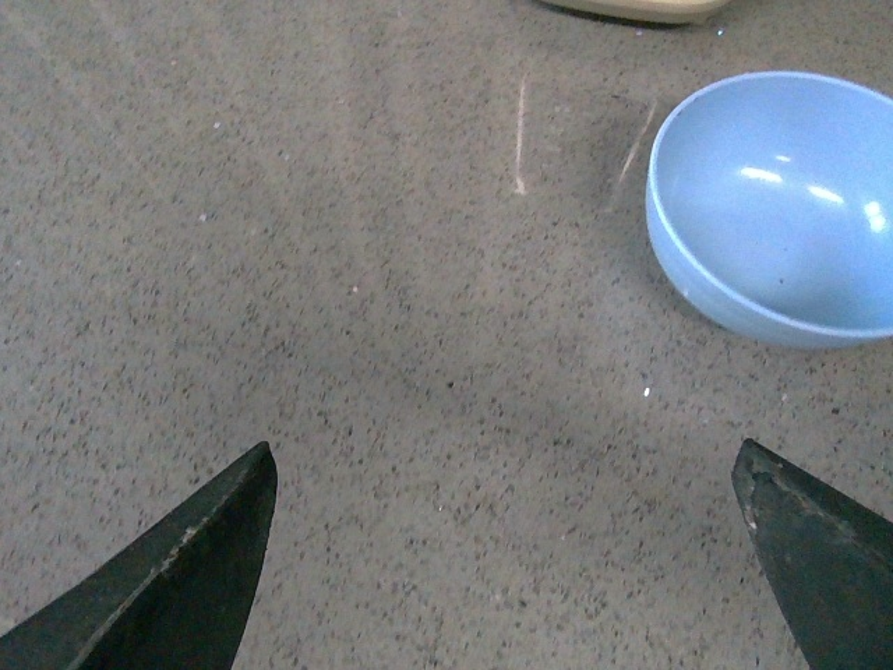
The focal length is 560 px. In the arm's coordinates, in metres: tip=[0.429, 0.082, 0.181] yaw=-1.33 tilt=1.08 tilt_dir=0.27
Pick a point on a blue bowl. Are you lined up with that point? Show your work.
Blue bowl: at (782, 210)
Going straight down, the gripper lands at: (478, 581)
Error right in the image ~ 0.160 m
Error up in the image ~ 0.177 m
Image right, in the arm's axes = (cos(yaw), sin(yaw)) = (cos(-1.33), sin(-1.33)) = (0.238, -0.971)
Image up, in the arm's axes = (-sin(yaw), cos(yaw)) = (0.971, 0.238)
Move = error right * image right + error up * image up = 0.160 * (0.238, -0.971) + 0.177 * (0.971, 0.238) = (0.210, -0.113) m
Target = tip + move = (0.429, 0.082) + (0.210, -0.113) = (0.639, -0.031) m
Length of the move = sqrt(0.210**2 + (-0.113)**2) = 0.238 m
Lined up (within 0.02 m)? 0.238 >= 0.02, so no
